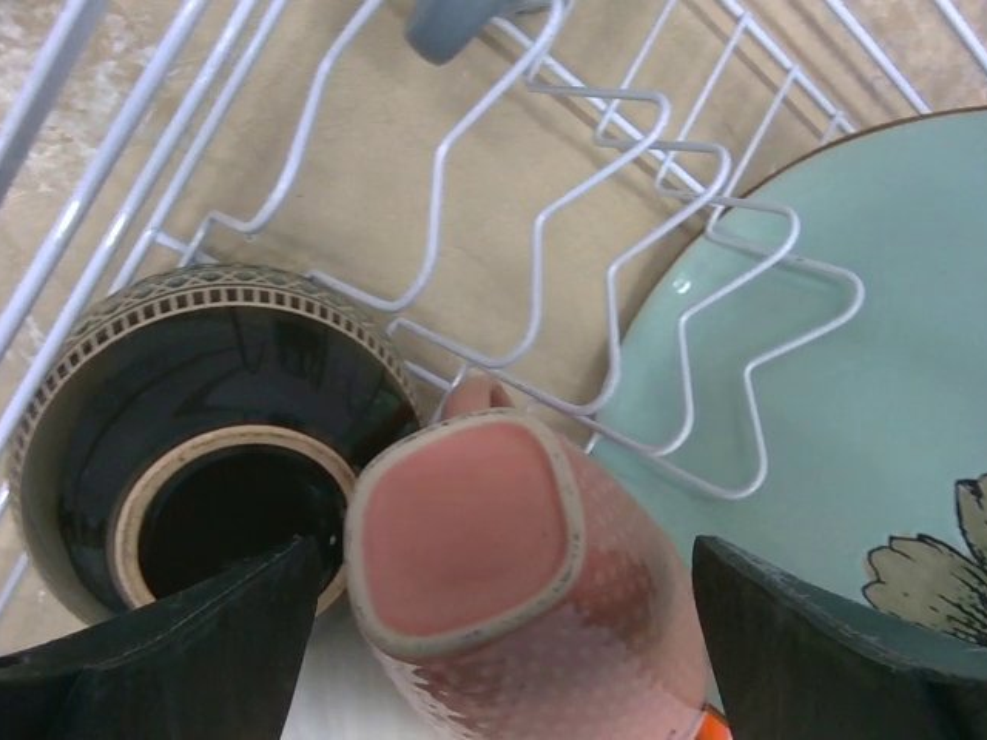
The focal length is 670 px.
Relative to where the hand is now, is the dish rack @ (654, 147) left or right?
Answer: right
how far ahead of the gripper tips is the dish rack along its axis
(in cm) Just the number.
Answer: 17.0
Give the lateral move that would center the gripper on the salmon-pink mug. (in cm) Just the number. Use signs: + is left.
Answer: -0.4
Estimate depth: the salmon-pink mug. (in cm) Just the number.
Answer: 12.4
